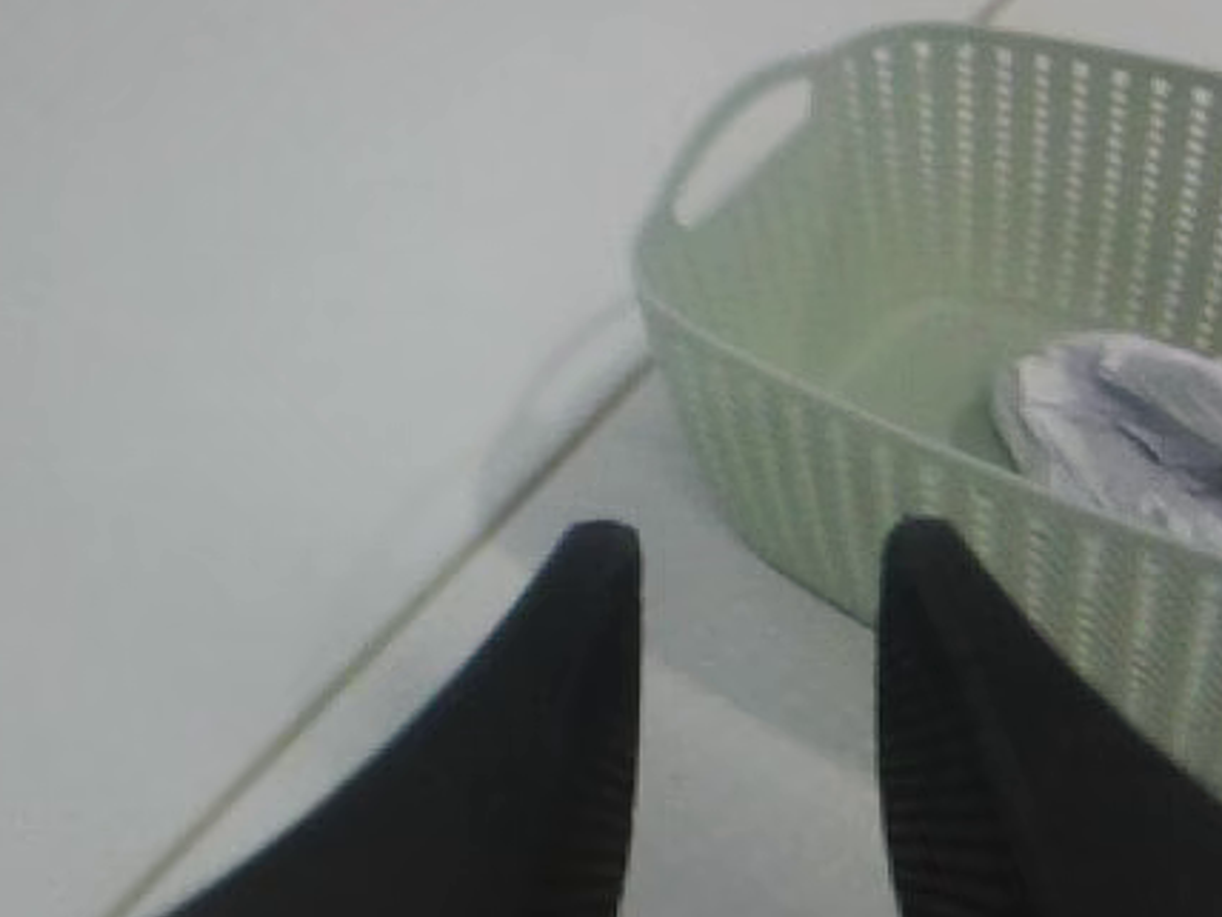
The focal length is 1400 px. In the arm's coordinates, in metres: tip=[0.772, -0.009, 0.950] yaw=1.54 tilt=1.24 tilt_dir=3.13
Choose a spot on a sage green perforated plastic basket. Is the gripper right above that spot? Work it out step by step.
Sage green perforated plastic basket: at (1106, 592)
Spot straight below the gripper: below the picture
Offset right in the picture: about 0.060 m
Offset up in the picture: about 0.097 m
Picture right, in the arm's axes = (cos(yaw), sin(yaw)) = (cos(1.54), sin(1.54)) = (0.031, 1.000)
Picture up, in the arm's axes = (-sin(yaw), cos(yaw)) = (-1.000, 0.031)
Move = offset right * picture right + offset up * picture up = 0.060 * (0.031, 1.000) + 0.097 * (-1.000, 0.031) = (-0.095, 0.063) m
Target = tip + move = (0.772, -0.009) + (-0.095, 0.063) = (0.677, 0.054) m
Length of the move = sqrt((-0.095)^2 + 0.063^2) = 0.114 m
Lined up (within 0.02 m)? 0.114 >= 0.02, so no
